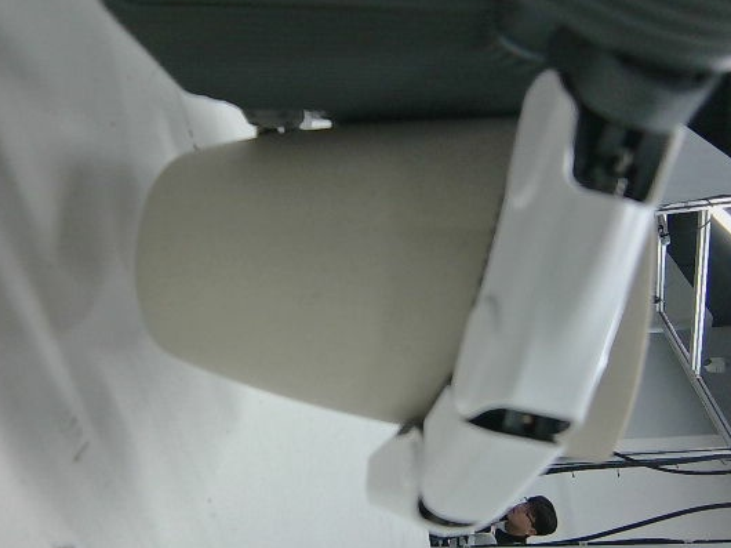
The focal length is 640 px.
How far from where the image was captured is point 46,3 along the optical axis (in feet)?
0.504

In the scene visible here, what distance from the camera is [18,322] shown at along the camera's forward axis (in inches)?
5.25

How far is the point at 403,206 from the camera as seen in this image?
0.111 m

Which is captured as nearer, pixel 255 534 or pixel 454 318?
pixel 454 318

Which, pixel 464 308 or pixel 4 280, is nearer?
pixel 464 308

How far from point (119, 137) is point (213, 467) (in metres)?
0.111

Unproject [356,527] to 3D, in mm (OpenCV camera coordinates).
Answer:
(-6, 162, 403)

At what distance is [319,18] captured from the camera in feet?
0.247

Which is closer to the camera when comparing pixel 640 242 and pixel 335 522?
pixel 640 242

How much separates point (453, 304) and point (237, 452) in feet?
0.511

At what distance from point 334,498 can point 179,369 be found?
0.191 metres

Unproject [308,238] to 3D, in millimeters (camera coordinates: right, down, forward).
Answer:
(-10, -7, 117)

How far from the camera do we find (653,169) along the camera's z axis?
0.069m

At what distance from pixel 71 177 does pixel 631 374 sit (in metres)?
0.133

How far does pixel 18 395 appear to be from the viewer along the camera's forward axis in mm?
131

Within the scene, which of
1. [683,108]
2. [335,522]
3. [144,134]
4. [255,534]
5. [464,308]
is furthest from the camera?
[335,522]

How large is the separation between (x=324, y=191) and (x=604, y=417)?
6.3 cm

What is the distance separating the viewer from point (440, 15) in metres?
0.074

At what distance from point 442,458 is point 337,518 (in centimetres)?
29.1

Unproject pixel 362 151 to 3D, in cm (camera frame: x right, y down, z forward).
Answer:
(-0.1, -2.3, 11.8)

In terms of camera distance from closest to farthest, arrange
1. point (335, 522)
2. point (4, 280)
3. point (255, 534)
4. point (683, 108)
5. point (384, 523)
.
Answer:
point (683, 108) → point (4, 280) → point (255, 534) → point (335, 522) → point (384, 523)

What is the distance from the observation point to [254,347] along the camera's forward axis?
0.407 feet

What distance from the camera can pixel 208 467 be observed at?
0.212 metres
